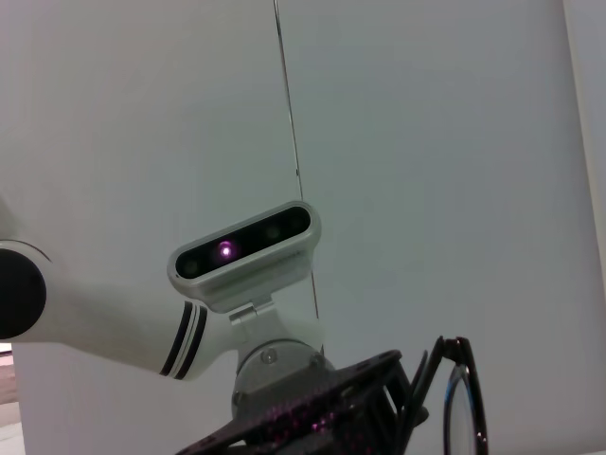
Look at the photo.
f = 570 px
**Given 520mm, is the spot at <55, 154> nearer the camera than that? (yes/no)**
no

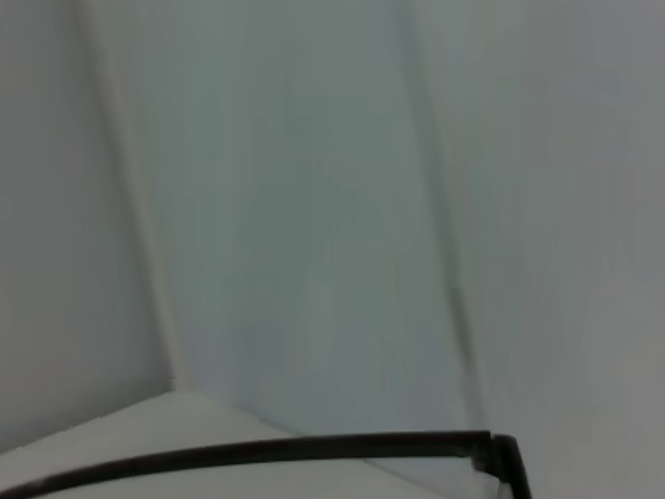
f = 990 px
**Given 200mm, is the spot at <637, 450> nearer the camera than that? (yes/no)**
no

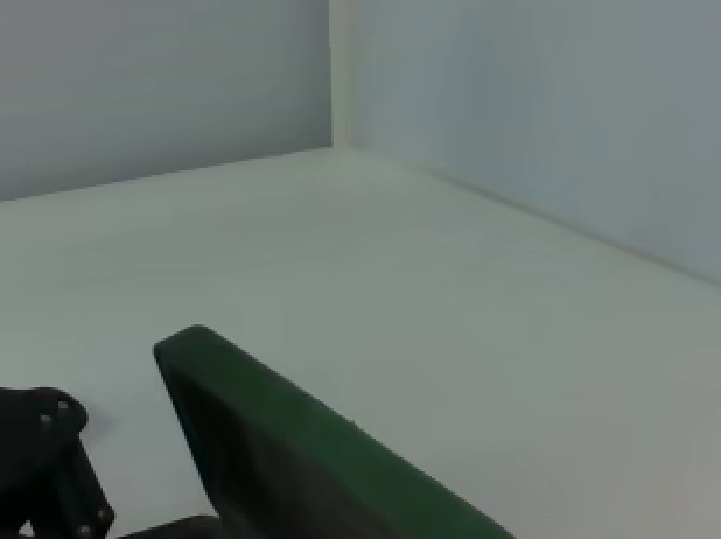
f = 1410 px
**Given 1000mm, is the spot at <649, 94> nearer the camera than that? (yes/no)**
yes

